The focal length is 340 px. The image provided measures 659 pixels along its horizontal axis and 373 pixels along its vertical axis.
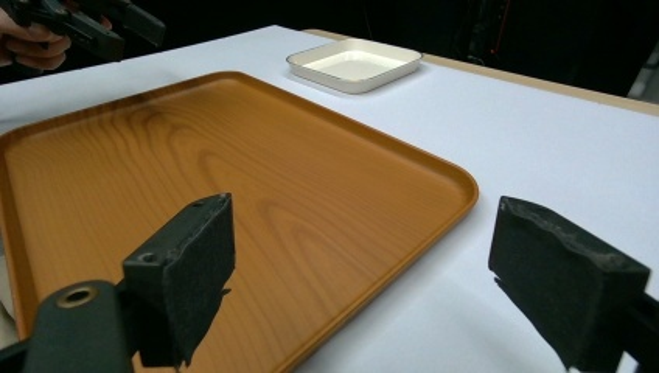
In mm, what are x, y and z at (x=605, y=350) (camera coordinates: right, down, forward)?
(53, 32, 65)

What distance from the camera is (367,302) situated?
0.175 metres

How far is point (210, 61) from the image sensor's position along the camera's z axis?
1.748 ft

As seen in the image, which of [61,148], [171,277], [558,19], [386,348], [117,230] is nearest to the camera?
[171,277]

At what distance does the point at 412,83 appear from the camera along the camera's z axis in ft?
1.389

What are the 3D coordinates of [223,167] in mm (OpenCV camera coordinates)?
(-90, -16, 287)

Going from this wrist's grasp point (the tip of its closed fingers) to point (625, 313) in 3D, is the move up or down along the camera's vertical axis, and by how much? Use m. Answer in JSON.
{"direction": "down", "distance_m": 0.017}

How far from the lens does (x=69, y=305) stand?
6.0cm

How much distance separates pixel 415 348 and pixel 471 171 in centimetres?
16.2

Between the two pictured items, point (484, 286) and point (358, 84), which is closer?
point (484, 286)

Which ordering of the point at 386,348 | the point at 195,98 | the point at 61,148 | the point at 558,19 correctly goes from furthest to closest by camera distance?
1. the point at 558,19
2. the point at 195,98
3. the point at 61,148
4. the point at 386,348

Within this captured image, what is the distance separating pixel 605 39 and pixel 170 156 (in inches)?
55.50

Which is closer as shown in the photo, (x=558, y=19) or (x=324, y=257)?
(x=324, y=257)

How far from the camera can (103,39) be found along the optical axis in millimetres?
280

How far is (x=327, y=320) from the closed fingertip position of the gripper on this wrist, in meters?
0.087

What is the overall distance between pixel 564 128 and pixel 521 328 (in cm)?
23.5

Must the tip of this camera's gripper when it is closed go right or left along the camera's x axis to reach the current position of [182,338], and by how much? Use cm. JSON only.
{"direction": "left", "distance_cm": 3.9}

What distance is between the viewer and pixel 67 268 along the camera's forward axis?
8.12 inches

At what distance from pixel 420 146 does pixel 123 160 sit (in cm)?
26.8

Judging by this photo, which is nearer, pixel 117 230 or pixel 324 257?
pixel 324 257

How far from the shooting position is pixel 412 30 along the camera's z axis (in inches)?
58.97

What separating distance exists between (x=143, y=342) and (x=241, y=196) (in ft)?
0.625

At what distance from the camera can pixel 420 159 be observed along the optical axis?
273 millimetres

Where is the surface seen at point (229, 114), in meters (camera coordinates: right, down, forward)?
(-0.108, -0.078, 0.367)

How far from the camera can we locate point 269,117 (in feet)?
1.176

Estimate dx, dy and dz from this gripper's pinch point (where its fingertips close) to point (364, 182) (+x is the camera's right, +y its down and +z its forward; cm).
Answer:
(1.9, -0.9, 14.9)

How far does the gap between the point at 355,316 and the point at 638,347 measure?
0.132 meters
